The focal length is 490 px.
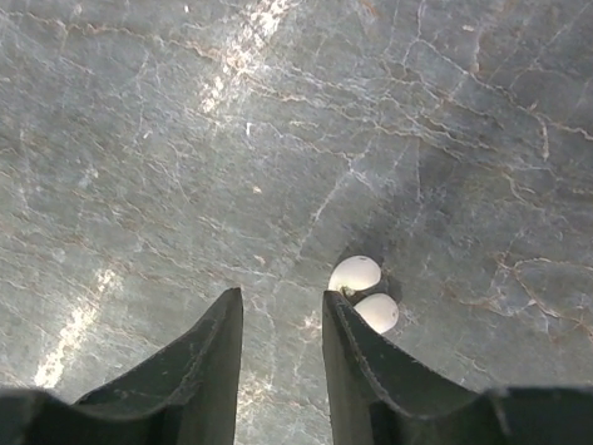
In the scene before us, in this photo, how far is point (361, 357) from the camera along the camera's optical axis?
92 millimetres

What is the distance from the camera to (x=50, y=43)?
0.564ft

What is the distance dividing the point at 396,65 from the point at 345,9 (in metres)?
0.023

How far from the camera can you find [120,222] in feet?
0.622

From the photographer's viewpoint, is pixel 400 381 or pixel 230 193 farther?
pixel 230 193

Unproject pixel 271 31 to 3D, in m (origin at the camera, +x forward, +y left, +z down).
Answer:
(0.154, 0.008, -0.059)

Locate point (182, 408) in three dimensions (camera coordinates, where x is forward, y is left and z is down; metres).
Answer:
(0.066, 0.016, 0.025)

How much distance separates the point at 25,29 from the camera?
0.566 ft

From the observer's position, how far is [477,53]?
0.470 feet

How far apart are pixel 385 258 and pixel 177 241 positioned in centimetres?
7.8

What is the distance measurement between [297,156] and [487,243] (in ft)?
0.225

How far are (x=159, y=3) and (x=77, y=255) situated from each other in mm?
104

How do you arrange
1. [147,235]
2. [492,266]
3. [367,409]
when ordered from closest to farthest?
[367,409], [492,266], [147,235]

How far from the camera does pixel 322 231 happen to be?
17.2cm

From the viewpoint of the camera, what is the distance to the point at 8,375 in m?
0.233

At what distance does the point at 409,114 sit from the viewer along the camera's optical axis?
15.3 centimetres

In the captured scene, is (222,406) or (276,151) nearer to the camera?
(222,406)

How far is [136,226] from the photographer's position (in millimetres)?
189

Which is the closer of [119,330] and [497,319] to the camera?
[497,319]

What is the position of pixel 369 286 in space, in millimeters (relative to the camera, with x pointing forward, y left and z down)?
(169, -25, 22)

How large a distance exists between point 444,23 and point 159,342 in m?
0.160

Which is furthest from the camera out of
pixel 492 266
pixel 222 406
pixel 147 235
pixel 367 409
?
pixel 147 235

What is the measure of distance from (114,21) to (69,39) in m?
0.019
